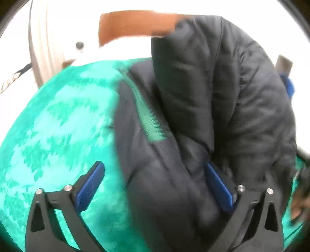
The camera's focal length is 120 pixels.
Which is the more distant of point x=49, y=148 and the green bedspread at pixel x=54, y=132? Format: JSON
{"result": "green bedspread at pixel x=54, y=132"}
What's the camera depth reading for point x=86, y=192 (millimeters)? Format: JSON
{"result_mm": 69}
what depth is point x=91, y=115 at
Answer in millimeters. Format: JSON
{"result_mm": 328}
